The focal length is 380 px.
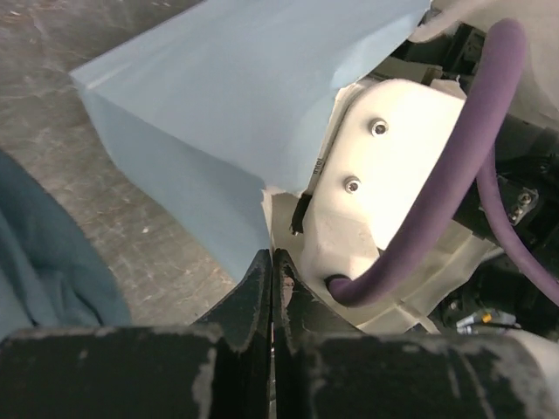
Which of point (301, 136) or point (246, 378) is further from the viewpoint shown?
point (301, 136)

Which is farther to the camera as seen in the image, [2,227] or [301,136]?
[2,227]

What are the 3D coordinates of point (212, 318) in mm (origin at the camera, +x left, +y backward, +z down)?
(15, -84, 24)

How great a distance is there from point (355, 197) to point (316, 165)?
0.053 ft

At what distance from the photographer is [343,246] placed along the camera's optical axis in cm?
11.2

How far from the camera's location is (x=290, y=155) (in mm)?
122

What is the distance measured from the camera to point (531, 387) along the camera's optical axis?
30mm

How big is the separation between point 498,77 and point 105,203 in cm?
32.7

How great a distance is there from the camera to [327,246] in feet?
0.365

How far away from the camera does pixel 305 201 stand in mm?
127

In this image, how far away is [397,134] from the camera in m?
0.113

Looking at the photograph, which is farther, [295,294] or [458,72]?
[458,72]

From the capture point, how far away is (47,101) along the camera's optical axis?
1.007ft

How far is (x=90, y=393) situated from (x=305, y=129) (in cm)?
10.0

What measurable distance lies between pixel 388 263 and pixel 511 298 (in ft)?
1.789

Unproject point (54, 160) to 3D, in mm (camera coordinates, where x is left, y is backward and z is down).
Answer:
(188, -313, -41)

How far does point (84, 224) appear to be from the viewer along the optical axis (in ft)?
1.077
